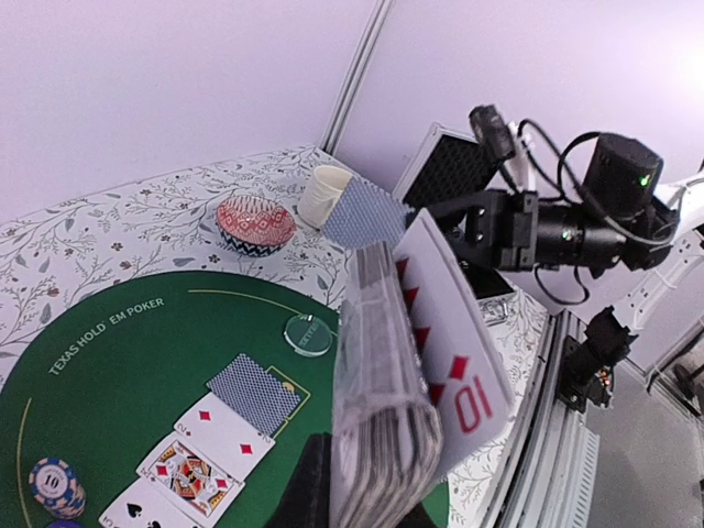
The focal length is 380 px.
The scene depth at point (499, 17) is 25 in.
Between point (111, 172) and point (579, 296), the one closer to the camera is point (111, 172).
Point (304, 57) has a depth from the camera of 28 in.
Seen from the camera, of point (572, 382) and point (592, 479) the further one is point (572, 382).
